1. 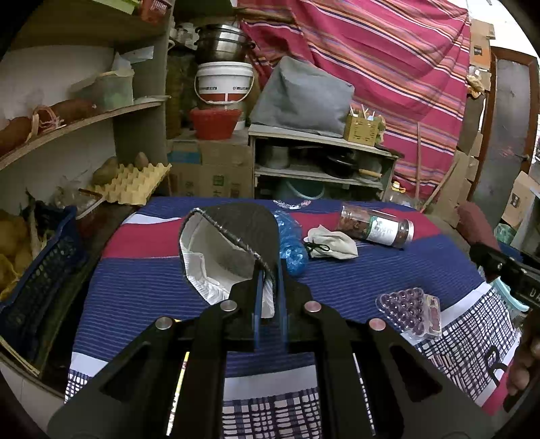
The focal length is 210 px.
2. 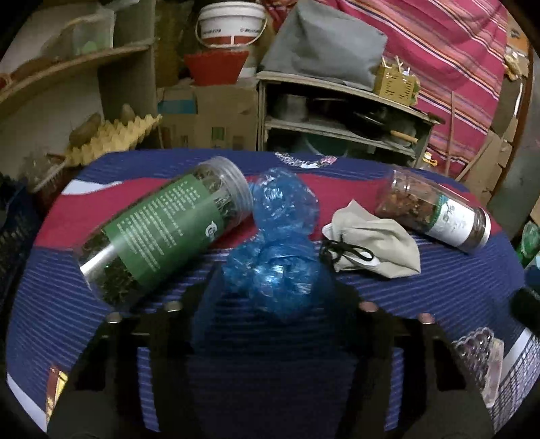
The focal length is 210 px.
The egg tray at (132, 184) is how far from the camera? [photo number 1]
0.593 m

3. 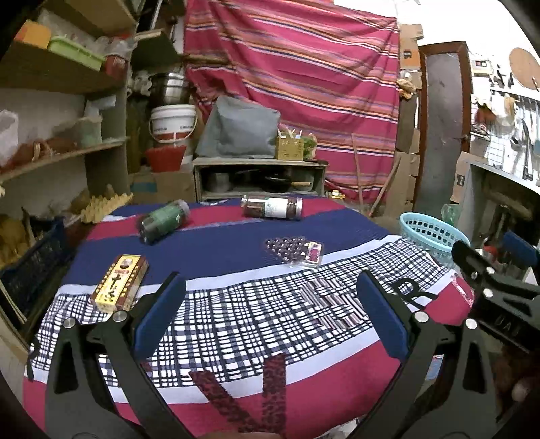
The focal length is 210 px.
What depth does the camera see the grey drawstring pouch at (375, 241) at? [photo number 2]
0.140 m

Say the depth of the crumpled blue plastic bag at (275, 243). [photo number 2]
0.125 m

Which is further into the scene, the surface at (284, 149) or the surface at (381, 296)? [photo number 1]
The surface at (284, 149)

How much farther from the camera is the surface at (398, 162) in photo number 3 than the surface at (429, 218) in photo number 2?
1.597 m

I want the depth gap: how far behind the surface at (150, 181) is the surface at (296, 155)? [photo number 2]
0.057 m

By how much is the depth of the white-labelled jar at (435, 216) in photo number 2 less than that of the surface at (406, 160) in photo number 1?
1.161 m

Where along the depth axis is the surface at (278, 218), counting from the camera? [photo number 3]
0.519 m

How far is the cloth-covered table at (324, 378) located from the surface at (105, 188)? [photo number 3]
1.062 m

